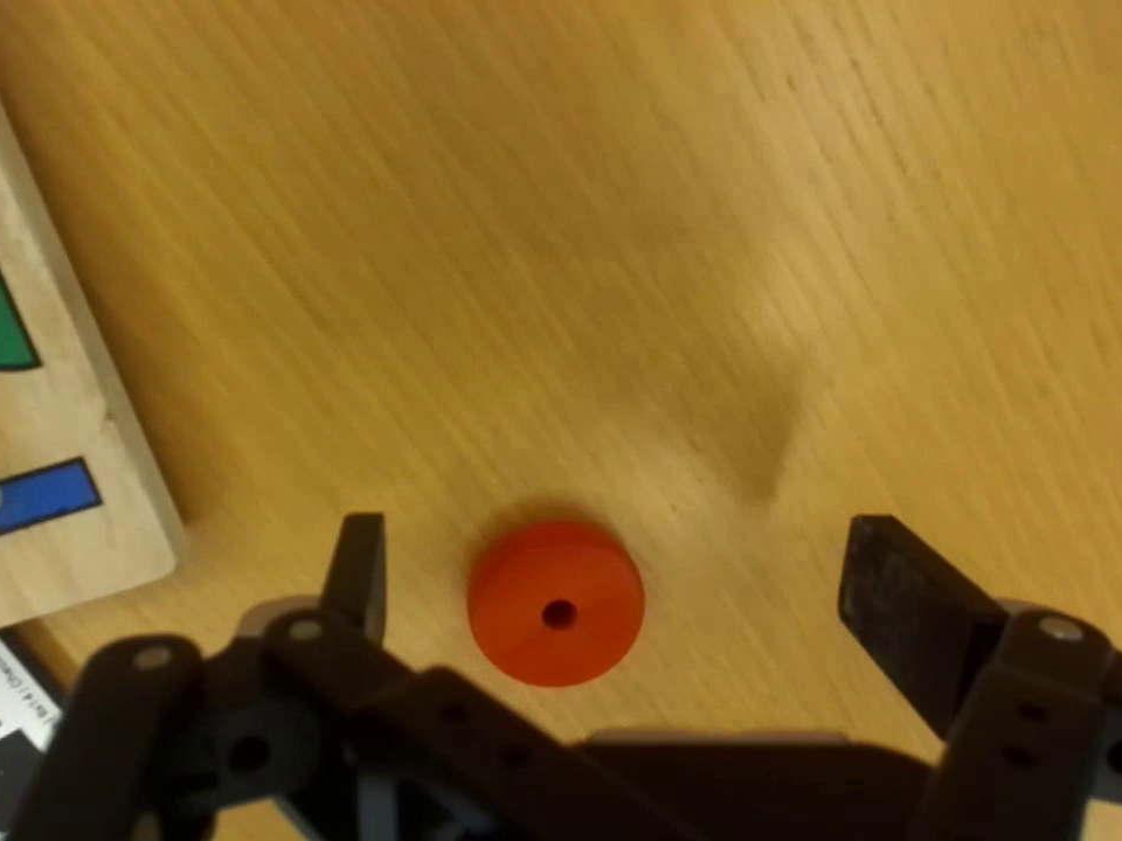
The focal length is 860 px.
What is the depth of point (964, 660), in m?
0.124
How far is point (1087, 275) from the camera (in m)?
0.167
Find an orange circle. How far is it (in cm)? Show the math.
Pixel: (553, 585)
Edge pixels: (468, 604), (643, 604)
Apparent size = 643 - 468 = 175 px
True size ≈ 3.6 cm
Depth = focal length × true size / apparent size = 860 × 3.6 / 175 = 17.7 cm
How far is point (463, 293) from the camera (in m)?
0.164
